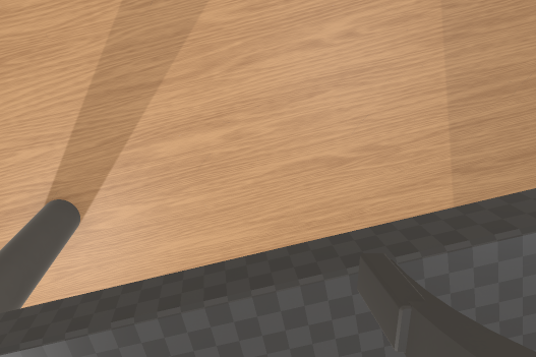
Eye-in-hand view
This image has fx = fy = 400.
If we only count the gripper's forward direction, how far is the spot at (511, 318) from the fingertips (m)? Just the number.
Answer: 0.040
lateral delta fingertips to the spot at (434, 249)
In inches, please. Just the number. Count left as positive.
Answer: -3.8
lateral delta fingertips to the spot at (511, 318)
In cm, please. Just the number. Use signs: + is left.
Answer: -13.2
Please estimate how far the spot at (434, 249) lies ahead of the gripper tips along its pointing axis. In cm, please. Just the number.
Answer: 3.8
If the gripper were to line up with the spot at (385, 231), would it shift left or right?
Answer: right
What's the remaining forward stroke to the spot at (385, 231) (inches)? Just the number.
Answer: 2.3
